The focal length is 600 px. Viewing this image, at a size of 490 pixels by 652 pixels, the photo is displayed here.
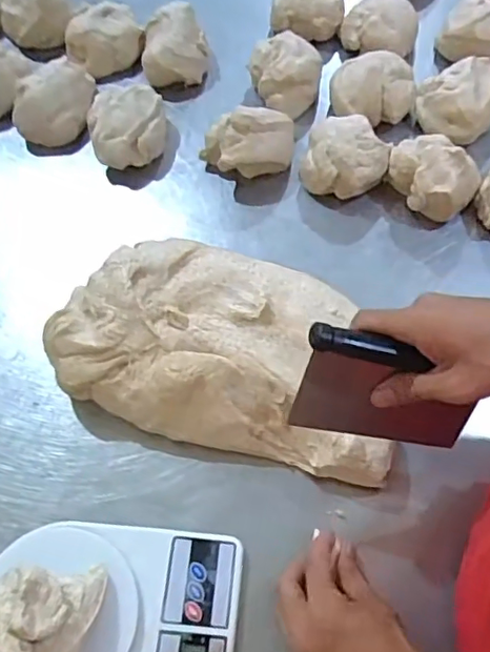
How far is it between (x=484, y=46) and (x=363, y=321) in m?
0.480

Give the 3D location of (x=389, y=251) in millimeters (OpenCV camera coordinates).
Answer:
(159, -82, 658)

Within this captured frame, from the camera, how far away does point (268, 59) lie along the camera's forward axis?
28.78 inches

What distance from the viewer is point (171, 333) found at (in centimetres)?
56.0

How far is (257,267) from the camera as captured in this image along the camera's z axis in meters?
0.601

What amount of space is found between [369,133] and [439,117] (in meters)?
0.100

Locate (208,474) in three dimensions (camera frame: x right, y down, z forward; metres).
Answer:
(-0.034, 0.139, 0.559)

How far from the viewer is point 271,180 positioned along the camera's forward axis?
70.5cm

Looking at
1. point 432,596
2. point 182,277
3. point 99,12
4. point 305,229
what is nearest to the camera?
point 432,596

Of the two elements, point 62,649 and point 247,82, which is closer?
point 62,649

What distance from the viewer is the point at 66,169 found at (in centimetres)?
74.3

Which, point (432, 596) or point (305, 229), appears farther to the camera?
point (305, 229)

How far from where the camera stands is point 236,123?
66.7cm

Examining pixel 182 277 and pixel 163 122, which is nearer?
pixel 182 277

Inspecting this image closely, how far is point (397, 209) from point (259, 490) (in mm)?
353

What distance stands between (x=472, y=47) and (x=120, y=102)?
0.428m

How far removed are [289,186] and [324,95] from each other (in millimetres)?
176

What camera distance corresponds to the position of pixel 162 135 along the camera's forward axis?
0.714m

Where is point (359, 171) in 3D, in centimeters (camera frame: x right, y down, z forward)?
(12.5, -16.9, 65.9)

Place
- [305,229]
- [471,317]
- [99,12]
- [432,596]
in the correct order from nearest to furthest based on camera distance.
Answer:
[471,317]
[432,596]
[305,229]
[99,12]

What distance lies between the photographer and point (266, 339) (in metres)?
0.568

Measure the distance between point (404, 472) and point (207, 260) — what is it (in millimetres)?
279

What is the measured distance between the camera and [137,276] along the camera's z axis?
0.579 meters
